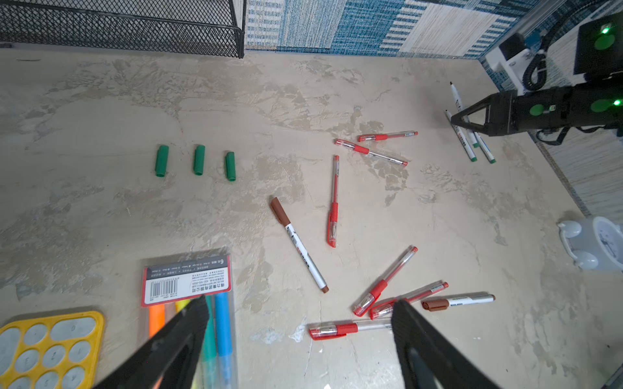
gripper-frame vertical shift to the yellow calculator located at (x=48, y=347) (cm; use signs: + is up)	-13.0
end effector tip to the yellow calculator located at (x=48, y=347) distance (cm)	27.7
